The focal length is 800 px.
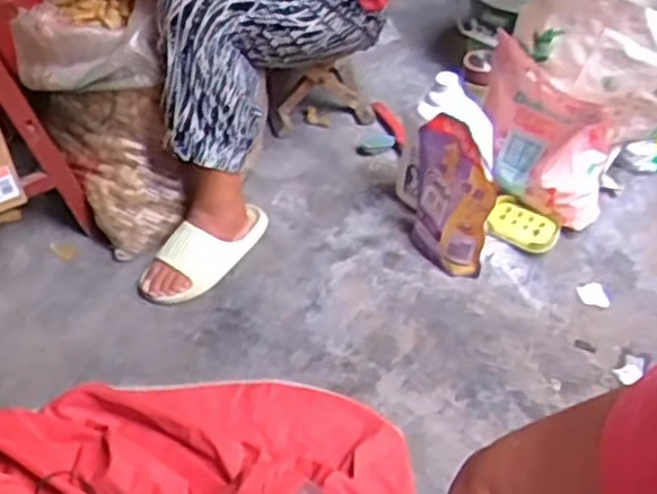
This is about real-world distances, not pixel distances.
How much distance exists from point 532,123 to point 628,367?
0.433m

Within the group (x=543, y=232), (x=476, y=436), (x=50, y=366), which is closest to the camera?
(x=476, y=436)

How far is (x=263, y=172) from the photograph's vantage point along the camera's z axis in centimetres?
154.8

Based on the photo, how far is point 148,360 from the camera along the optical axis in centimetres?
124.4

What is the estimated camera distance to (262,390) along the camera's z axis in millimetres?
1196

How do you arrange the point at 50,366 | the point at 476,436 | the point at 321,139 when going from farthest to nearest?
the point at 321,139 > the point at 50,366 > the point at 476,436

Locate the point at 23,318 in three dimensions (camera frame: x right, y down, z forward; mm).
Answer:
(-506, 118, 1319)

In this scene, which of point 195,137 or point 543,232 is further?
point 543,232

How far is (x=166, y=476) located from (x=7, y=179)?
1.652 ft

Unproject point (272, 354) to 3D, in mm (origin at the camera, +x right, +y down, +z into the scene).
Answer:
(-86, 165, 1238)

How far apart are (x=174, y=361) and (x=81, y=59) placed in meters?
0.501

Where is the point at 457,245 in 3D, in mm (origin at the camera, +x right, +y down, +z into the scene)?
(210, -2, 1303)

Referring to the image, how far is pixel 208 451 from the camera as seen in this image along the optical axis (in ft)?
3.619

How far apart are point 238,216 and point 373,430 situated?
474 mm

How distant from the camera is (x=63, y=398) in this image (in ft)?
3.840

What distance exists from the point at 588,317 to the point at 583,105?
0.363 metres

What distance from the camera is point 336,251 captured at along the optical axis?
55.28 inches

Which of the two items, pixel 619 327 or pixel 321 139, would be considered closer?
pixel 619 327

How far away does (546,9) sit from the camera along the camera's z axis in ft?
4.520

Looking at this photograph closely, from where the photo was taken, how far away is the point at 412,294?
1.320m

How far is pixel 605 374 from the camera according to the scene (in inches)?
51.03

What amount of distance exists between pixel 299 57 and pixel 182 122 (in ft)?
0.867
